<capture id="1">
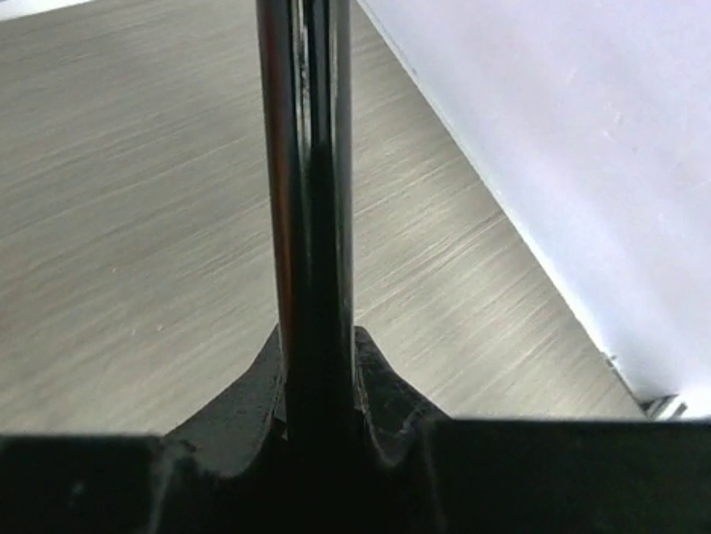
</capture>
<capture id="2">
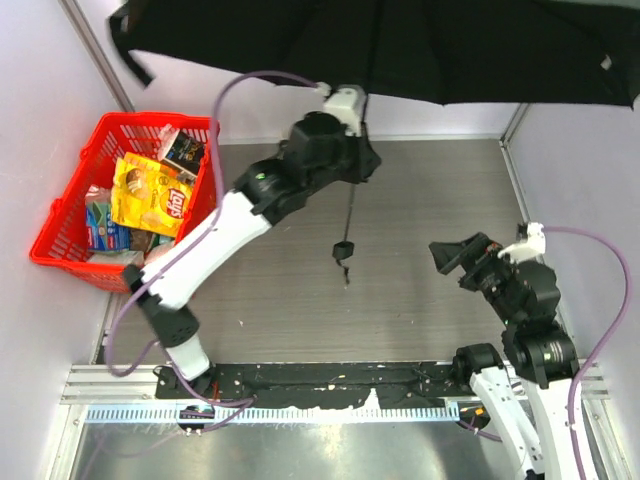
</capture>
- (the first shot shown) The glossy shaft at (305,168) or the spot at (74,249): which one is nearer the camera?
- the glossy shaft at (305,168)
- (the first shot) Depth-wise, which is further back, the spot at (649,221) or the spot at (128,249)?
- the spot at (649,221)
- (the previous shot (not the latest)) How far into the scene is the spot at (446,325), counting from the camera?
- 627 mm
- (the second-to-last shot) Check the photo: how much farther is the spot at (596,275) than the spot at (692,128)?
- 152 mm
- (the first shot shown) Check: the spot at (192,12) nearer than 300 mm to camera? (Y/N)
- N
